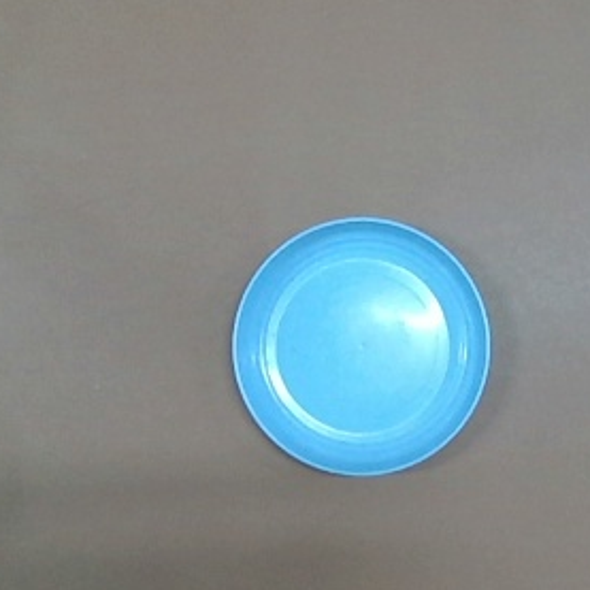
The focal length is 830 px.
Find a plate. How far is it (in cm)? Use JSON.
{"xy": [363, 346], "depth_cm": 64.4}
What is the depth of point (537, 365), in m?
0.645
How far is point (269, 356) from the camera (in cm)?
64.4
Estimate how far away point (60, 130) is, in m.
0.670
